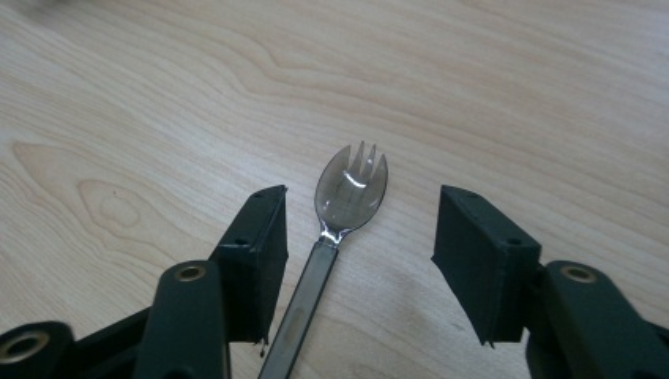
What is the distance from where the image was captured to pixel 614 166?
0.533 feet

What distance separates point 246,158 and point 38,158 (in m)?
0.123

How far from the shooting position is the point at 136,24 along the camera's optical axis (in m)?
0.241

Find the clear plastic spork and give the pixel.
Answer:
(343, 229)

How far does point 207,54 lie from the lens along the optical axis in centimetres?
22.1

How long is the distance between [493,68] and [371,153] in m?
0.090

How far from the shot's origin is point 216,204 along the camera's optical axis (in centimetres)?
17.2

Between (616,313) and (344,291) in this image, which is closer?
(616,313)

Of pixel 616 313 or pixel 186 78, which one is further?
pixel 186 78

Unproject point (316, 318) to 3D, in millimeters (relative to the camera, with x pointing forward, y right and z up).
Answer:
(144, -7, -54)

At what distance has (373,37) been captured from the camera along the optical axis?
0.215 metres

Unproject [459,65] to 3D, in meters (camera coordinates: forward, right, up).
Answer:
(0.199, 0.073, 0.072)

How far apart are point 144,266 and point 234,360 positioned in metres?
0.063

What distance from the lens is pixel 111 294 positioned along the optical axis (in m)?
0.156

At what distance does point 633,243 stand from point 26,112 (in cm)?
33.4

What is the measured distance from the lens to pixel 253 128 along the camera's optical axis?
191mm

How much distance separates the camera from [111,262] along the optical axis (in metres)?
0.163

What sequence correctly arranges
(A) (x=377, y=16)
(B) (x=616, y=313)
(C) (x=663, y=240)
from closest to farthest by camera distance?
1. (B) (x=616, y=313)
2. (C) (x=663, y=240)
3. (A) (x=377, y=16)
